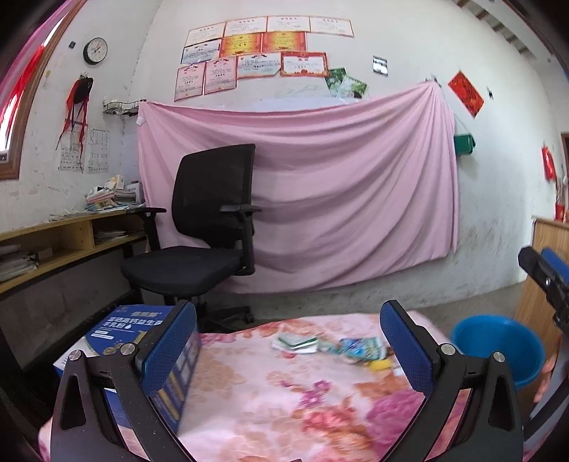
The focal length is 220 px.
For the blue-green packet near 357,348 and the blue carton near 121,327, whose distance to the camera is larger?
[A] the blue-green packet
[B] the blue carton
A
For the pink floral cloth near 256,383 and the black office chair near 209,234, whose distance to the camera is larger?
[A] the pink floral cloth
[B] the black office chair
B
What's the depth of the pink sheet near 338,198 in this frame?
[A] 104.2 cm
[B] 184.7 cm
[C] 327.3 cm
A
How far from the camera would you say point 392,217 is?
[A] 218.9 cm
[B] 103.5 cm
B
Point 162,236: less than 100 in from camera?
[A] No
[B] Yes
B
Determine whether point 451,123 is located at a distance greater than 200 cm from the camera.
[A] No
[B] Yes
A
